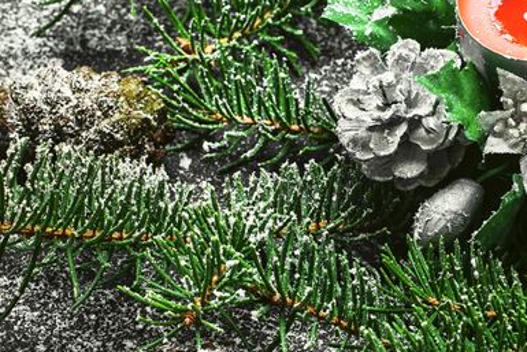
- So how far is the green holly leaf @ [422, 7] from the spruce branch @ [244, 106], in millimeters?
- roughly 55 millimetres
- Determine the distance from the point at [357, 122] to the point at [348, 10]. Measure in millimeters.
- roughly 36 millimetres
- Estimate how far from the lens the spruce branch @ [244, 106] is. Measure in millimeters.
- roughly 433 millimetres
- depth from camera for the green holly leaf @ [422, 7]
Measure in millimeters.
- roughly 417 millimetres
- Report the point-to-point distance between the point at [370, 84] and the point at [86, 52]. Measure in millimeters.
- roughly 120 millimetres
- Along the viewing direction, how far away is the point at [348, 10], in millimeters?
- roughly 425 millimetres
